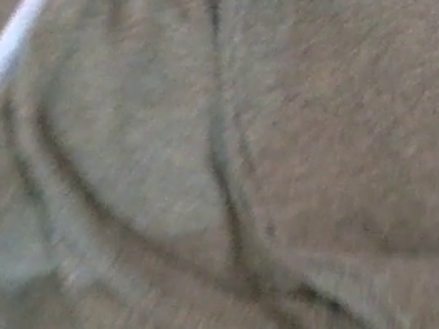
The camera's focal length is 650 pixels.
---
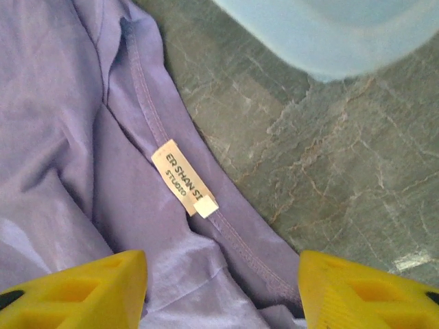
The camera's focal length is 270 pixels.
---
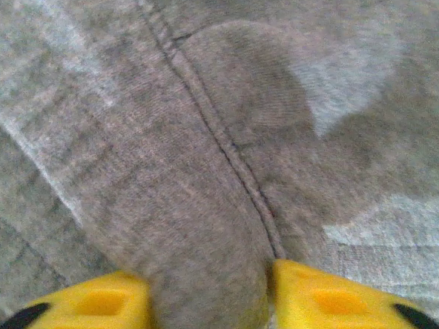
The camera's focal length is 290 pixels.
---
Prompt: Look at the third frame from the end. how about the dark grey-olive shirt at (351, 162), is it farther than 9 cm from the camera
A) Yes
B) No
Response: A

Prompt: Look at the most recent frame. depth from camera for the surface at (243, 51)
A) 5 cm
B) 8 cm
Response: B

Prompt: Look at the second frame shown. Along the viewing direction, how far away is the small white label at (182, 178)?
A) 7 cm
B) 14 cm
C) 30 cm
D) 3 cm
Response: B

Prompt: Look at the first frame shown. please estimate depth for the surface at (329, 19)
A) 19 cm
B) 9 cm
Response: A

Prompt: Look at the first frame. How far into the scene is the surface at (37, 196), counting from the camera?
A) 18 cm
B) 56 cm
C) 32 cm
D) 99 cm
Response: A

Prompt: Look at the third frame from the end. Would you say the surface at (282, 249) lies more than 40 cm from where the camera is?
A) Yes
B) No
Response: B

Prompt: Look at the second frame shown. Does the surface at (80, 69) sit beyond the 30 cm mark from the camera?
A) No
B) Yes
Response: A

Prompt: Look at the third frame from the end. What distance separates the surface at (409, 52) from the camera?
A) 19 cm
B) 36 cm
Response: A

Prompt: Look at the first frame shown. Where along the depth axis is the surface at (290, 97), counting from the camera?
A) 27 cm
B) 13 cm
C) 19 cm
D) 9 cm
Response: C

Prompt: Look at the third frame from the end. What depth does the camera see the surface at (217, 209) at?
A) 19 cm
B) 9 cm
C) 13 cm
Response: A

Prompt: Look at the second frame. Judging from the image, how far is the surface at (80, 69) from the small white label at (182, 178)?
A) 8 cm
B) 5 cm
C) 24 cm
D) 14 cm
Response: A

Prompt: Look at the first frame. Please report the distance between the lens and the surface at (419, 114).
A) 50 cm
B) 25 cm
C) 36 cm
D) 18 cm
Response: D

